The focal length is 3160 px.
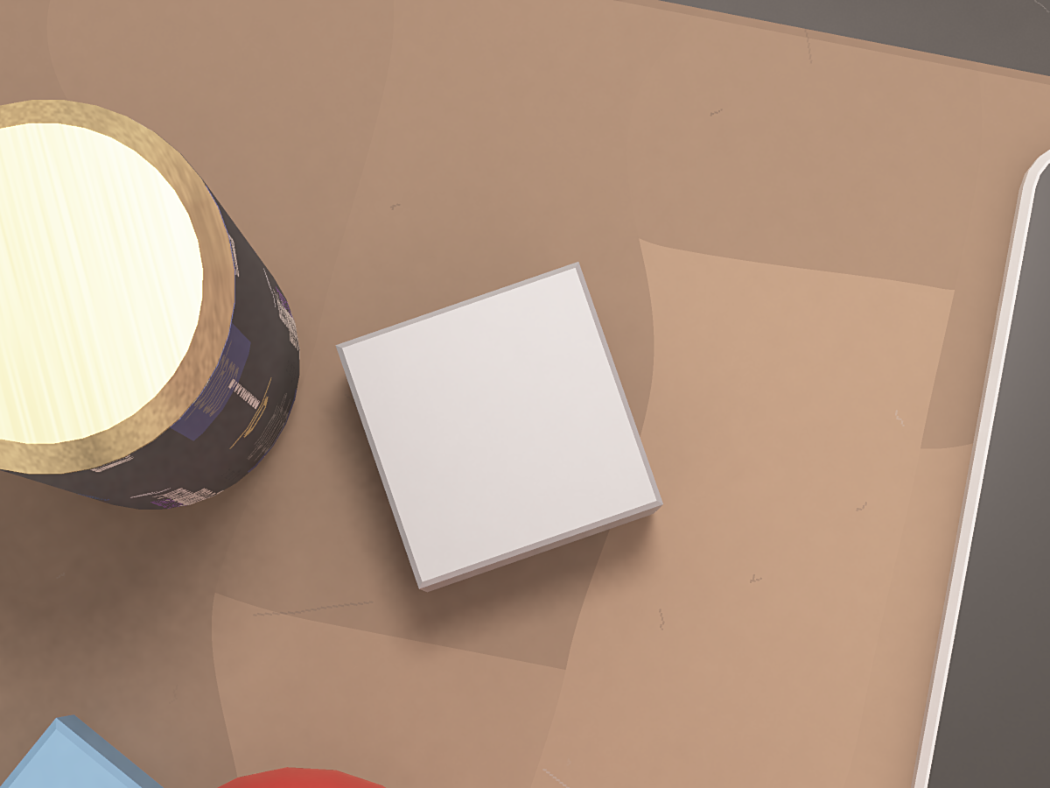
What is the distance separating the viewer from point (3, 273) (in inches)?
17.36

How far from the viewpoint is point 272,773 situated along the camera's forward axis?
53.4 centimetres

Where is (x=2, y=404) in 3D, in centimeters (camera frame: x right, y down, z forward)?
(-7.3, 0.1, 44.0)

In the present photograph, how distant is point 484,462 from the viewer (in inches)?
20.85

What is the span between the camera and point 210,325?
0.442 metres

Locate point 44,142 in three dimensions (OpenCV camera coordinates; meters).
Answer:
(-0.067, -0.035, 0.442)

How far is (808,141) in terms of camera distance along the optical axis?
1.894ft

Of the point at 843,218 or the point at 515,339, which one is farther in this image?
the point at 843,218

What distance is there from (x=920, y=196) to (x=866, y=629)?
0.079 meters

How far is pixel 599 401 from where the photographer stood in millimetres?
530

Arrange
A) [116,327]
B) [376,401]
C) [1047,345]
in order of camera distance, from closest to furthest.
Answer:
[116,327] → [376,401] → [1047,345]

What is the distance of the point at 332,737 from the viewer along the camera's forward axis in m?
0.569

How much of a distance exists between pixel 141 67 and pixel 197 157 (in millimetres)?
19

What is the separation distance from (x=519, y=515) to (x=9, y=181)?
12.3cm

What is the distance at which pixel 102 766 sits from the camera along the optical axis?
545mm

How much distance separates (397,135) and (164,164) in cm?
13.8

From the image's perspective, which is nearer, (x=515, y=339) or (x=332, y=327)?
(x=515, y=339)
